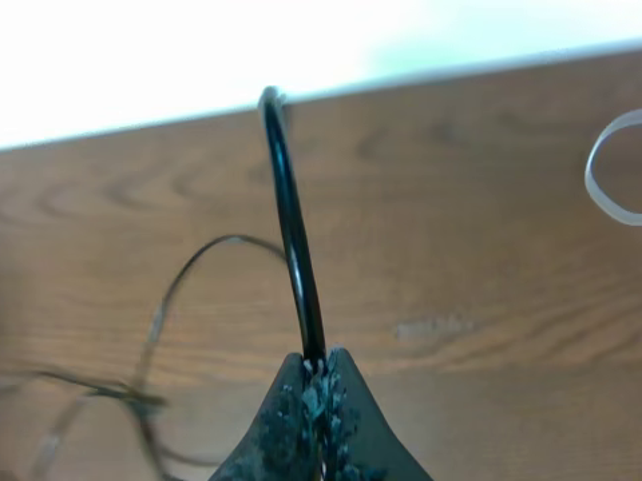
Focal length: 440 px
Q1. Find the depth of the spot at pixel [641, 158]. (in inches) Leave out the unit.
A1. 18.5

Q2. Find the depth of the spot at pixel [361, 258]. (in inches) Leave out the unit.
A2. 19.2

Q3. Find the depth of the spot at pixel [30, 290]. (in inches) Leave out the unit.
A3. 21.3

